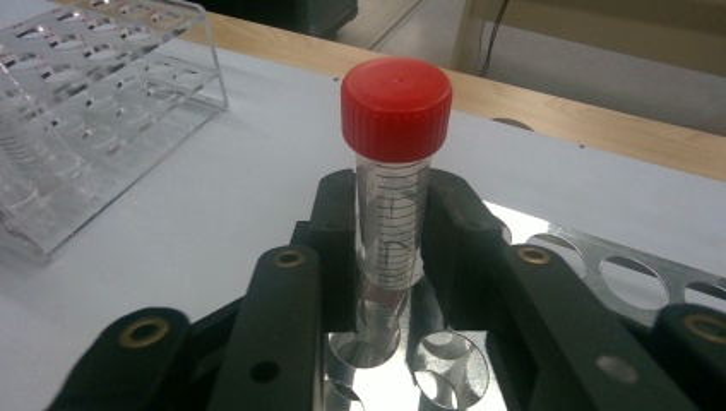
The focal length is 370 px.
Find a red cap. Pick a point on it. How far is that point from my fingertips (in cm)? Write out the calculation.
Where the fingertips would meet: at (392, 226), depth ~ 11.2 cm
Red cap: at (396, 89), depth ~ 6.1 cm
Ahead = object depth - fingertip depth = 6.1 - 11.2 = -5.1 cm
Right of the fingertips ~ -0.3 cm
Down from the fingertips ~ -2.5 cm
Total distance = sqrt(ahead**2 + right**2 + down**2) = sqrt((-5.1)**2 + (-0.3)**2 + (-2.5)**2) = 5.7 cm
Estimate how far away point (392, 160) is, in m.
0.07
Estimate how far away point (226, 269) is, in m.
0.19
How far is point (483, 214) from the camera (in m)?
0.08
